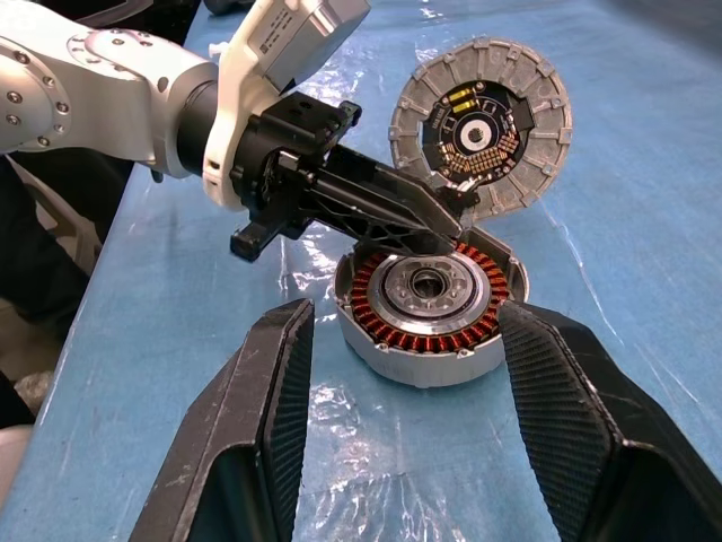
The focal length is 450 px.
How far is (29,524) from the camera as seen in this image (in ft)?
0.604

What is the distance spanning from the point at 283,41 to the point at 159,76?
0.226 feet

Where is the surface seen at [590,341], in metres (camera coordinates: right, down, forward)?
(0.041, 0.012, 0.077)

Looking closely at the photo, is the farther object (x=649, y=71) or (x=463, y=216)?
(x=649, y=71)

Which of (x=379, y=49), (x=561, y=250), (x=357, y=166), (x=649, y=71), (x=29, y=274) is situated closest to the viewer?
(x=357, y=166)

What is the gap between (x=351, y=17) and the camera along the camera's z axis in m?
0.167

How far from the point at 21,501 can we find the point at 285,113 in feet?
0.666

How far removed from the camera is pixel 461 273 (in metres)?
0.221

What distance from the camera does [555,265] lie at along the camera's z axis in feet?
0.840

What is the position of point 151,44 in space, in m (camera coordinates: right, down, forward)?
(-0.095, -0.107, 0.205)

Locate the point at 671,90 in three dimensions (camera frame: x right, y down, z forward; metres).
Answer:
(0.279, -0.161, 0.387)

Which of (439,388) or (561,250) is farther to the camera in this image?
(561,250)

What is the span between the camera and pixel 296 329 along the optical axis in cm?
8.4

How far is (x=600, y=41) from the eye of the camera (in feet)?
1.574

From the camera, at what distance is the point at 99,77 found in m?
0.187

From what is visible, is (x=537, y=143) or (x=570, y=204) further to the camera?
(x=570, y=204)

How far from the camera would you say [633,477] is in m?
0.061

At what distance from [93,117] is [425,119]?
16.1cm

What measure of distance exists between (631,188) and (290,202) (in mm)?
240

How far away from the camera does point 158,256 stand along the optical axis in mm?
298

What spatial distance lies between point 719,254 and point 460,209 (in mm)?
153

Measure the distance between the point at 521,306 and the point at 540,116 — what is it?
0.153 meters

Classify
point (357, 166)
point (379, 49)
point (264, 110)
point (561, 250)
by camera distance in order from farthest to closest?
point (379, 49) → point (561, 250) → point (357, 166) → point (264, 110)
